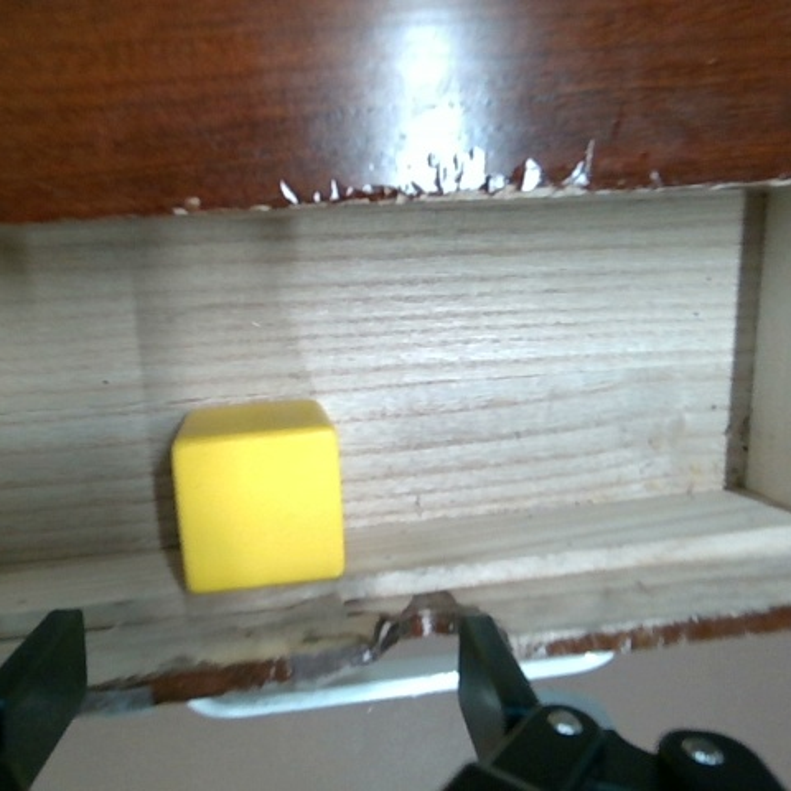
Query: Seen from my wrist camera, is the plain-faced yellow block above or below my line, and how far?
(a) up 0.036 m
(b) down 0.036 m
Result: a
Query: How far forward must the end effector still travel before its fingertips draw level with the plain-faced yellow block?
(a) 0.032 m
(b) 0.016 m
Result: a
